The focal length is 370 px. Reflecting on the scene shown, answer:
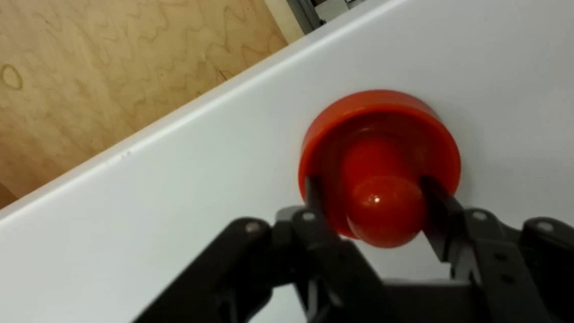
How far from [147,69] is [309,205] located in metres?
0.270

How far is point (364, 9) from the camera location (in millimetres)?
158

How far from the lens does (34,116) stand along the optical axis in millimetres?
380

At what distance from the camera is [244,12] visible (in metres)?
0.314

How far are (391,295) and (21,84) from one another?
0.407 metres

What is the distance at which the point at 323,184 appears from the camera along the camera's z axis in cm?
17.5

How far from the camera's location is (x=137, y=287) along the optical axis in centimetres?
24.4

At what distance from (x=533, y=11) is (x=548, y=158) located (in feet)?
0.246

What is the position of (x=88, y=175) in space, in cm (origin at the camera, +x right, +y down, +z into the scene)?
(-10.5, 0.7, 20.2)

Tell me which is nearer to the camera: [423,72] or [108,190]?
[423,72]

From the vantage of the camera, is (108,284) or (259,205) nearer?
(259,205)

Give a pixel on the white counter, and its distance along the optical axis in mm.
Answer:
(201, 160), 191 mm

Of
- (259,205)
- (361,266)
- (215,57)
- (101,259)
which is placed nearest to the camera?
(361,266)

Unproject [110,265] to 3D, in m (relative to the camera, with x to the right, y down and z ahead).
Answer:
(-0.108, 0.064, 0.235)

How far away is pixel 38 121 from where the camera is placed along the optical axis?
0.383 metres

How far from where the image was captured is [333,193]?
17.4 cm

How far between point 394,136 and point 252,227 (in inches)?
3.27

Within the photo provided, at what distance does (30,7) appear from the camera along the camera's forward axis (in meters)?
0.328
